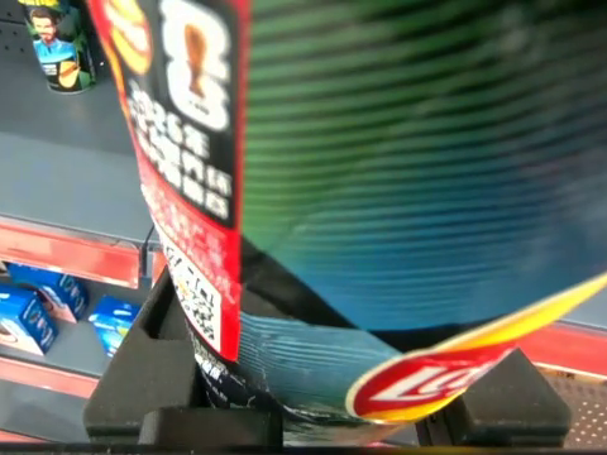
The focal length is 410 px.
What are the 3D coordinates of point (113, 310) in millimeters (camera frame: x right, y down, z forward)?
(-282, 123, 595)

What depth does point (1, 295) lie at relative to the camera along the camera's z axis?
61.7 centimetres

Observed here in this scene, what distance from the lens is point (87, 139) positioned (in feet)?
1.532

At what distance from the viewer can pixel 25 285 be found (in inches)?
25.65

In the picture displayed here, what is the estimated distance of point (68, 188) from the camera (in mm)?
418

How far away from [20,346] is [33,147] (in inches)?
15.58

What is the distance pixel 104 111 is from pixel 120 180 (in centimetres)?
12.6

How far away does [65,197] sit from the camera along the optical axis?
410 millimetres

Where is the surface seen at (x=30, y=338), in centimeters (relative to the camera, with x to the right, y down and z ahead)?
(-43.9, 17.9, 63.5)

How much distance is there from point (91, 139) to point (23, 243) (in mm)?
145

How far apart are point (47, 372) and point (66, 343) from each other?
52 mm

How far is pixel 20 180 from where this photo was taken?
0.422 meters

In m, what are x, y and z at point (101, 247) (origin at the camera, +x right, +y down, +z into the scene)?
(-0.190, 0.019, 0.377)

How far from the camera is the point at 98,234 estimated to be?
0.383 metres

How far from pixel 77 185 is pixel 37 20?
0.221 meters

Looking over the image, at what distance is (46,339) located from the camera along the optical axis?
667 millimetres

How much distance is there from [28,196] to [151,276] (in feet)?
0.529

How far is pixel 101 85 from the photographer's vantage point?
527 mm
